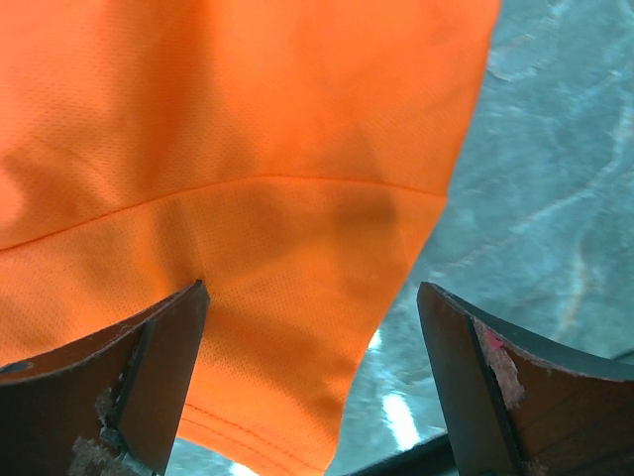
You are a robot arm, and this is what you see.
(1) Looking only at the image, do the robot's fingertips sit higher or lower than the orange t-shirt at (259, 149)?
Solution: The robot's fingertips are lower in the image.
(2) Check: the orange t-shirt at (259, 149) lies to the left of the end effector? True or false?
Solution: true
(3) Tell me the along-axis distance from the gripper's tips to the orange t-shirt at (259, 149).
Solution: 3.9 centimeters or so.
